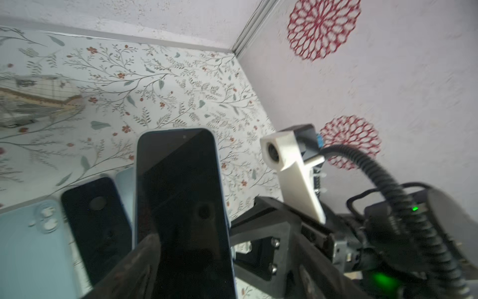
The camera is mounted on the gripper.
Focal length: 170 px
### Are the gripper fingertips closer than 11 centimetres to the blue-edged phone at (180, 204)?
Options: No | Yes
Yes

### Distance, please: fingertips to the phone case at (37, 272).
Options: 17.9 centimetres | 10.9 centimetres | 29.4 centimetres | 48.4 centimetres
29.4 centimetres

